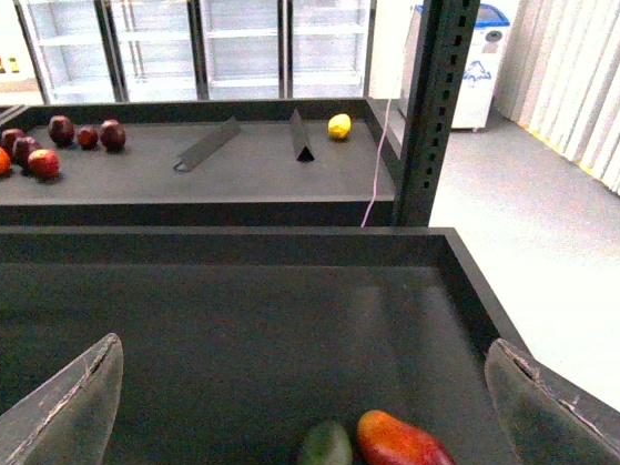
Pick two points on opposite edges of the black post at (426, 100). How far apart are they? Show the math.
True size ≈ 7.3 cm
Edges: (409, 96), (454, 107)
Size in the image = √((454 - 409)² + (107 - 96)²) = 46 px
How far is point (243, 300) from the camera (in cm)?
75.5
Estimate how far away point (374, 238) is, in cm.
80.1
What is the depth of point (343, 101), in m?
1.493
